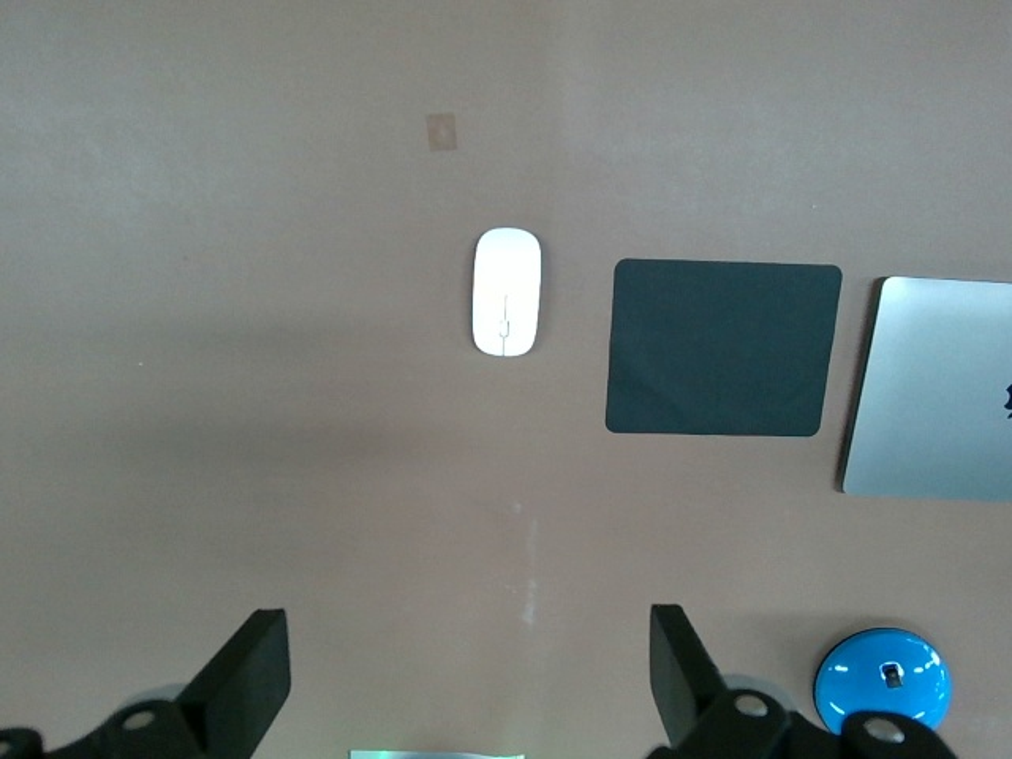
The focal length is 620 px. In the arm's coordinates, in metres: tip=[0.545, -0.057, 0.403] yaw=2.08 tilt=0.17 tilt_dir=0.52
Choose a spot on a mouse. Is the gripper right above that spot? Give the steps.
Mouse: at (508, 256)
Where the gripper would land: (498, 342)
Offset right in the picture: about 0.011 m
Offset up in the picture: about 0.075 m
Picture right, in the arm's axes = (cos(yaw), sin(yaw)) = (cos(2.08), sin(2.08)) = (-0.487, 0.873)
Picture up, in the arm's axes = (-sin(yaw), cos(yaw)) = (-0.873, -0.487)
Move = offset right * picture right + offset up * picture up = 0.011 * (-0.487, 0.873) + 0.075 * (-0.873, -0.487) = (-0.071, -0.027) m
New position = tip + move = (0.545, -0.057) + (-0.071, -0.027) = (0.474, -0.084) m
Length of the move = sqrt((-0.071)^2 + (-0.027)^2) = 0.076 m
Lined up (within 0.02 m)? 0.076 >= 0.02, so no
